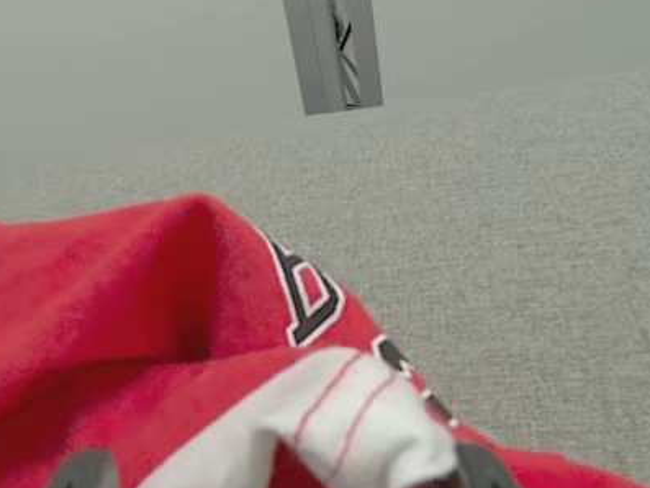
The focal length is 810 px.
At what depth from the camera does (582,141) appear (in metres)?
0.317

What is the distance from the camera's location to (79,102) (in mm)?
711

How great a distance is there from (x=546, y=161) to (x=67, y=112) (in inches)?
20.33

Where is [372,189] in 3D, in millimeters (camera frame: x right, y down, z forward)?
(16, -19, 304)

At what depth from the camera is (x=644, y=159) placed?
29.5 centimetres

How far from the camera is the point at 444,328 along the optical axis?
0.722ft

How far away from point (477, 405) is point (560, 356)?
1.07 inches

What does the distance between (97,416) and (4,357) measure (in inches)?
0.77

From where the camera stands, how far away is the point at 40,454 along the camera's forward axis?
149mm

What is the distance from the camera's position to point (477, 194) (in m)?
0.287

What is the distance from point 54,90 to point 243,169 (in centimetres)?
42.7

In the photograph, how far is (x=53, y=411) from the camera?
0.147 metres

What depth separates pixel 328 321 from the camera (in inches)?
5.15

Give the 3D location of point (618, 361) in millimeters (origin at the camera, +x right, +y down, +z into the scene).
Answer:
(71, 29, 200)

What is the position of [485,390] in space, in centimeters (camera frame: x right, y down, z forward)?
(3.9, 3.6, 19.7)

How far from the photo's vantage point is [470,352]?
0.210 meters
